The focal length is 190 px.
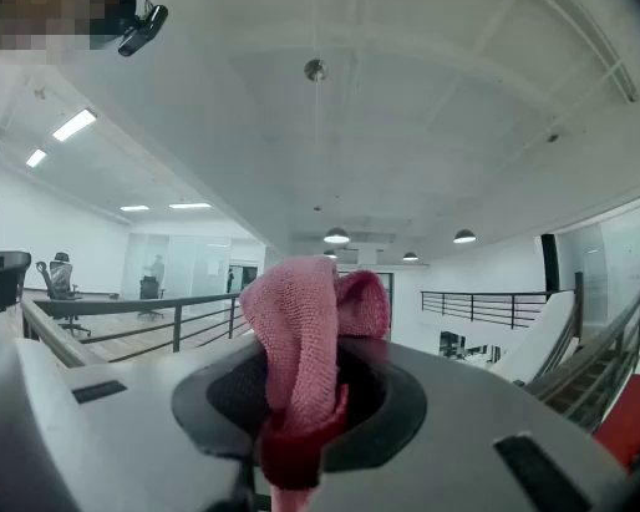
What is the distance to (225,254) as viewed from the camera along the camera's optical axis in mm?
5301

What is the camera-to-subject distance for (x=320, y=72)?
1.203 m

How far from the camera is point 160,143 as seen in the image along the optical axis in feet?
3.328

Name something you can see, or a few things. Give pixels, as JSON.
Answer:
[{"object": "pink cloth", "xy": [306, 355]}]

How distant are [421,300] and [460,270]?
2.877m

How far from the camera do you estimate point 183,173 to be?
4.861ft

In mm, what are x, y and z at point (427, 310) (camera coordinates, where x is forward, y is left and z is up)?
(7765, -4793, -2470)

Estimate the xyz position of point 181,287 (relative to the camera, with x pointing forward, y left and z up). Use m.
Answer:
(5.011, 4.324, -1.050)

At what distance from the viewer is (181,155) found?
1.274 metres

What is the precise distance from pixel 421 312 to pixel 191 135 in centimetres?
997.2

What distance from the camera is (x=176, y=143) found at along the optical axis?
1178 mm

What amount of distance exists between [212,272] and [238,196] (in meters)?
3.597

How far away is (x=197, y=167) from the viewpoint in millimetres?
1539

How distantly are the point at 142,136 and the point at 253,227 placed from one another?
252.0 cm

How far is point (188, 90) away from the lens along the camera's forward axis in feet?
3.565
